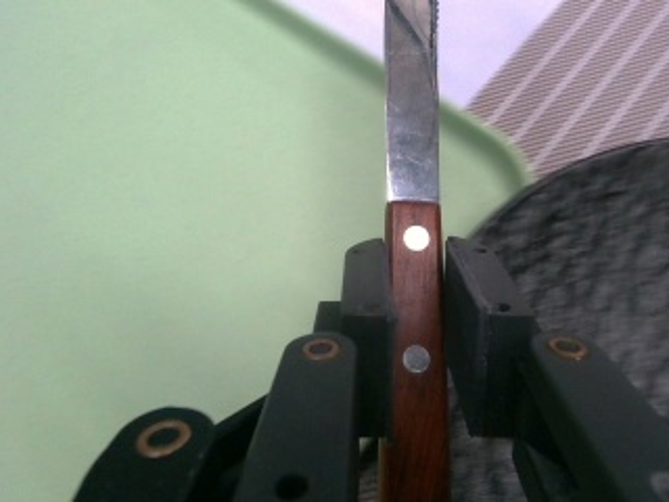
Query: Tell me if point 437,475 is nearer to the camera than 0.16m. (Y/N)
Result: Y
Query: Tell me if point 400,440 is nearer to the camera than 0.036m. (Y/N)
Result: N
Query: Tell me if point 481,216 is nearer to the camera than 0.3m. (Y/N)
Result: Y
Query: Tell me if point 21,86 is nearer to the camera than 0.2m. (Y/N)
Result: N
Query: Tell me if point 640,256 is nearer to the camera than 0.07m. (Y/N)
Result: N
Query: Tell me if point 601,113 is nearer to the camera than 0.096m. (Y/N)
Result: N
